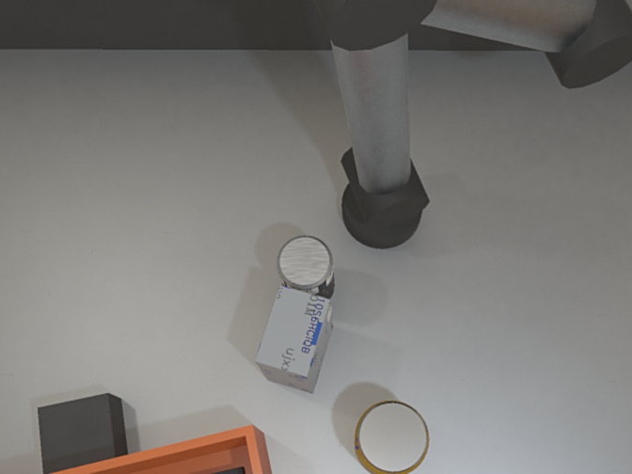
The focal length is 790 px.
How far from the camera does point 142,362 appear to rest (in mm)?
1013

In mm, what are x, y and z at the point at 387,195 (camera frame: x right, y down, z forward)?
(84, -49, 910)

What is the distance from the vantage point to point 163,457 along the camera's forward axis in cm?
87.8

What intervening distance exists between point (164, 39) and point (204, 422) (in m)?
0.541

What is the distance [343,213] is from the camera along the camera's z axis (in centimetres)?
103.1

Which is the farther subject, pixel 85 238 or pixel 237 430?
pixel 85 238

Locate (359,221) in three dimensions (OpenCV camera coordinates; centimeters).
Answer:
(5.7, -2.0, 102.3)

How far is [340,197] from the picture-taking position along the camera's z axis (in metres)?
1.072

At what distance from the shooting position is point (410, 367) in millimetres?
996

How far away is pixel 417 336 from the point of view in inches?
39.69

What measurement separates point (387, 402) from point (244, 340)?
23.4 centimetres

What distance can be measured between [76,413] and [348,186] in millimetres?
439

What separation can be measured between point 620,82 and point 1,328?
0.913m

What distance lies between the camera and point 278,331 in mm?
866

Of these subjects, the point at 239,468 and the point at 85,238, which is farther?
the point at 85,238

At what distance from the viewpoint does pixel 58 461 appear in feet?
3.024
